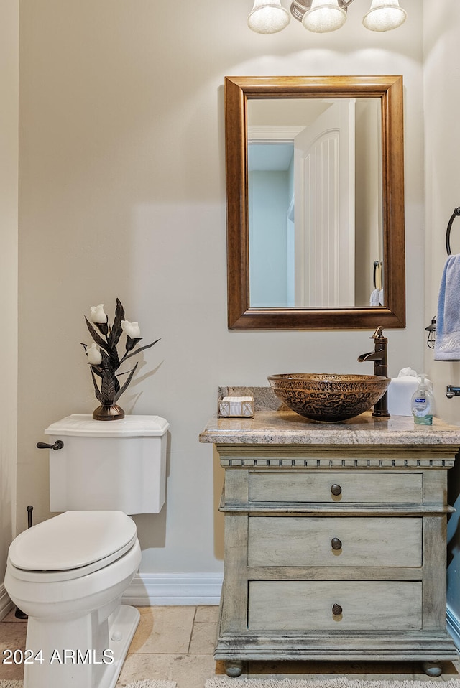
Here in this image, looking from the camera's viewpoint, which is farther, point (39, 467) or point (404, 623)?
point (39, 467)

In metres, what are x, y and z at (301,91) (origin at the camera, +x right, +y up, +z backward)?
(0.30, 1.05, -2.05)

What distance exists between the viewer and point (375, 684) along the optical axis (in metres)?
1.53

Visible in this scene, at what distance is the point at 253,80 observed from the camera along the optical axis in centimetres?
205

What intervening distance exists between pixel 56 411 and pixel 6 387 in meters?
0.23

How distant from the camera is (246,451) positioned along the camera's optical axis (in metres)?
1.55

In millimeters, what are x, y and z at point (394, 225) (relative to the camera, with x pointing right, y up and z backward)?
(687, 495, -2061)

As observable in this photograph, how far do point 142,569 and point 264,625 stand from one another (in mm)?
713

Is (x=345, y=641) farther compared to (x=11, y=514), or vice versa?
(x=11, y=514)

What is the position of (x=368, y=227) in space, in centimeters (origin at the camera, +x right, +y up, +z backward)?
(58, 49, -207)

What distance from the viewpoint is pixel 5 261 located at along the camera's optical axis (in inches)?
78.7

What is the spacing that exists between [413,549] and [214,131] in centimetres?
176

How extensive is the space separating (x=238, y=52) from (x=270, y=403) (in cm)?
148

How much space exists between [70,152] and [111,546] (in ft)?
5.21

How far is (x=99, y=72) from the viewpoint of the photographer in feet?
6.86

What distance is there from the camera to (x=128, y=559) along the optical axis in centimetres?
148

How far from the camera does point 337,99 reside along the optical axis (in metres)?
2.07

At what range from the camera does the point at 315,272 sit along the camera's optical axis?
2076 millimetres

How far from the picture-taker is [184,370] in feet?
6.89

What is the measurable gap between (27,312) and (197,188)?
0.90m
